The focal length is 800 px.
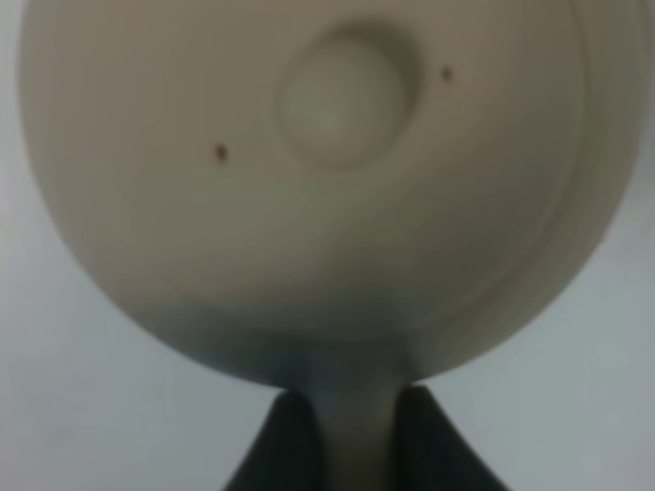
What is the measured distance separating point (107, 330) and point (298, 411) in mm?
126

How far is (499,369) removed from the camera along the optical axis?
23.9cm

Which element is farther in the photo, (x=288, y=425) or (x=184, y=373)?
(x=184, y=373)

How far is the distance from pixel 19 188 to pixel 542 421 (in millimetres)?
164

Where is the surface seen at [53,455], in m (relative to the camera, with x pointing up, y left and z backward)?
(-0.059, 0.078, -0.230)

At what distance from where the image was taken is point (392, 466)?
0.363 feet

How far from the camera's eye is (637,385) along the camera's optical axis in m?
0.24

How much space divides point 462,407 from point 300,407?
141 millimetres

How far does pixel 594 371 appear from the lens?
0.794 feet

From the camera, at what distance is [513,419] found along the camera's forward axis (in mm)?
244

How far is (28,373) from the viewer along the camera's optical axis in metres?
0.22

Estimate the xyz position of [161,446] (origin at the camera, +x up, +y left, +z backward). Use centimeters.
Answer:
(-5.8, 4.8, -23.3)

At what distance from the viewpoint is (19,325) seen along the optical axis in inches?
8.58

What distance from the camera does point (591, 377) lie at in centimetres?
24.3

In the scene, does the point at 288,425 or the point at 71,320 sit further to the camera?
the point at 71,320

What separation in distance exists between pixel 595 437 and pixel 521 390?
0.096 feet

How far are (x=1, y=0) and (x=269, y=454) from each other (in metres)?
0.15

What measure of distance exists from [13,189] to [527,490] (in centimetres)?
17.4

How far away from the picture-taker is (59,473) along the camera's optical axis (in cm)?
23.1

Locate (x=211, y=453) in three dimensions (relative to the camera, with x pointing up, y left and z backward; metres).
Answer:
(-0.060, 0.034, -0.235)
